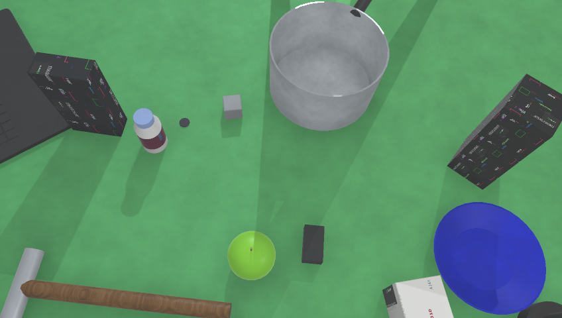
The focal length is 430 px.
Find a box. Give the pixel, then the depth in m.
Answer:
(78, 93), 0.629 m

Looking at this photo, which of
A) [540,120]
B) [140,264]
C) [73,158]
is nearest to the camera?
[540,120]

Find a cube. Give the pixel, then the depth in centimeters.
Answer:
[232, 106], 74.6 centimeters

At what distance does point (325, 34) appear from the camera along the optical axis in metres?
0.82

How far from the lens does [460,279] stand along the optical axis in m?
0.66

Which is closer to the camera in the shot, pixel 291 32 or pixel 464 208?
pixel 464 208

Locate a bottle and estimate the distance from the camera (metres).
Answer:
(150,130), 0.676 metres

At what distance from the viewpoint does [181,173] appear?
0.72 metres

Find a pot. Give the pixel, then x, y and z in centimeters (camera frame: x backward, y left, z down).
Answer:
[326,63], at (-82.9, -8.8, -18.5)

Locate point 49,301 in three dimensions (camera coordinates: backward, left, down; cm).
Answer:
(-62.6, 34.0, 21.0)

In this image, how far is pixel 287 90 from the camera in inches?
27.46

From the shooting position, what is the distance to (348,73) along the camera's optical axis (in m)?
0.82

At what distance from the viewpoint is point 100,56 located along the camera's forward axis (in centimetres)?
81.7

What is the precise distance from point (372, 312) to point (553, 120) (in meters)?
0.37

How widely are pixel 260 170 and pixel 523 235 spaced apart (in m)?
0.44

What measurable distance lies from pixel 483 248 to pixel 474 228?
0.03m

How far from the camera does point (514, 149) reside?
2.027 ft

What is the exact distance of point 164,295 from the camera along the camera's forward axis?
61.9cm

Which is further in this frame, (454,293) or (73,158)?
(73,158)

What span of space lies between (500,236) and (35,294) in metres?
0.72

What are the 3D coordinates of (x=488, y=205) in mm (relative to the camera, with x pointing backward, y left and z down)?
(-697, -339, 75)
